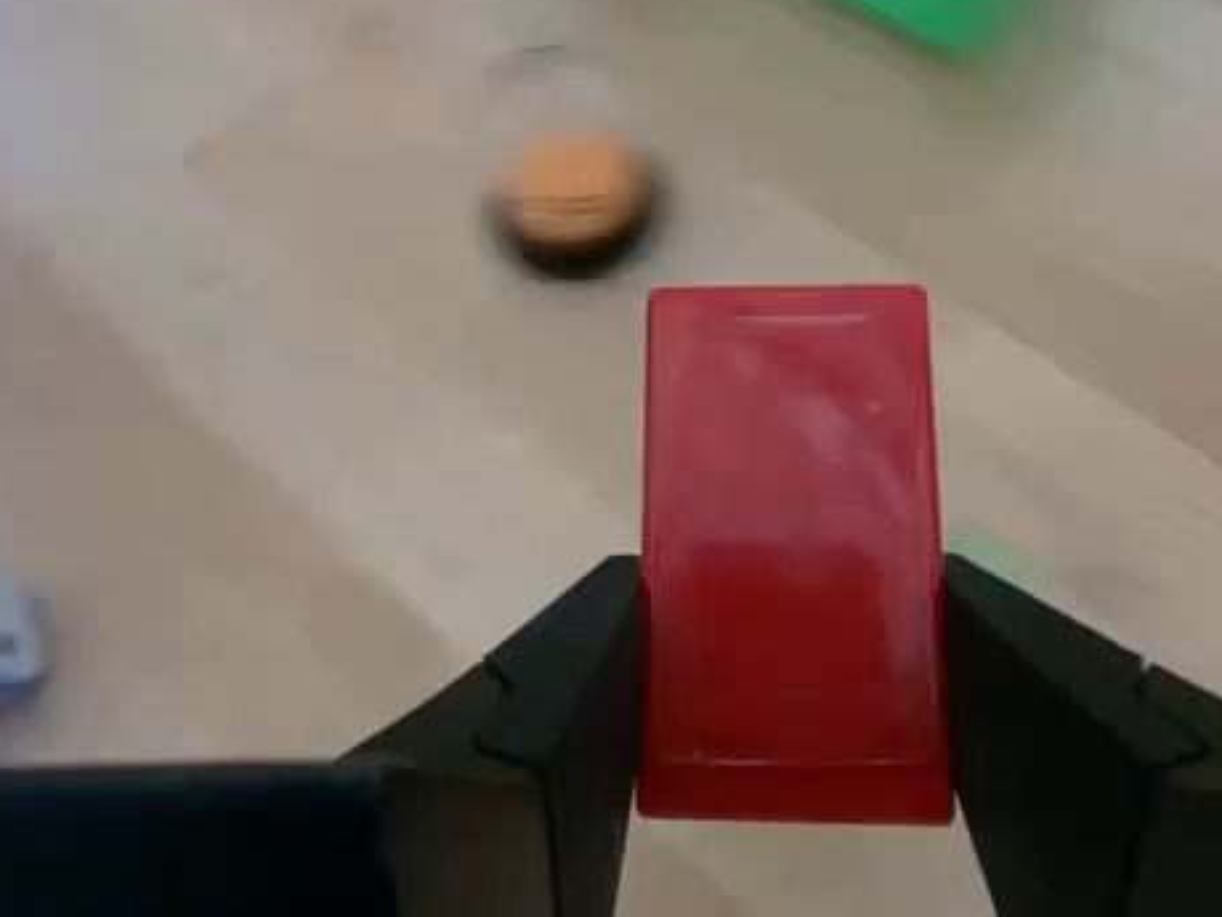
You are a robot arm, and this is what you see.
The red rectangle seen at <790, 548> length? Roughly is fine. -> 6 centimetres.
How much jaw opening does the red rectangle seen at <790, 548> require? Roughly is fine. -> 3 centimetres.
